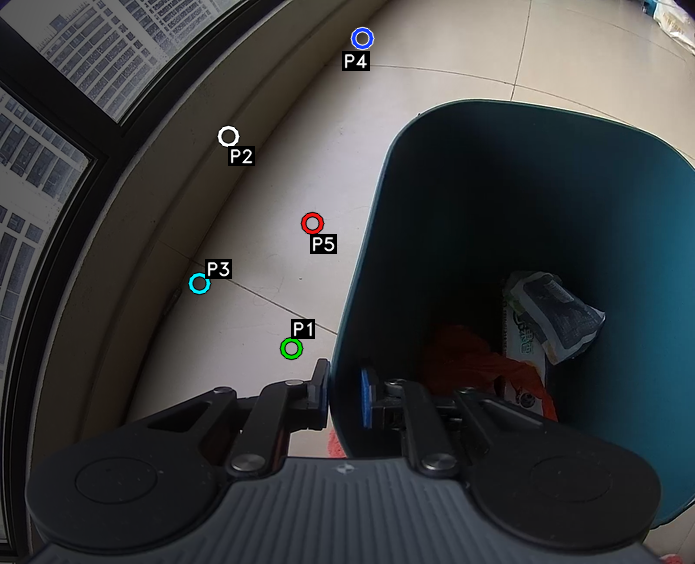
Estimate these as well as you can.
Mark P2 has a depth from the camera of 523 millimeters.
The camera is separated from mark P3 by 526 millimeters.
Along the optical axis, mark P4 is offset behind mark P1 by 228 millimeters.
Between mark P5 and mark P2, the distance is 247 millimeters.
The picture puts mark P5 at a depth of 492 millimeters.
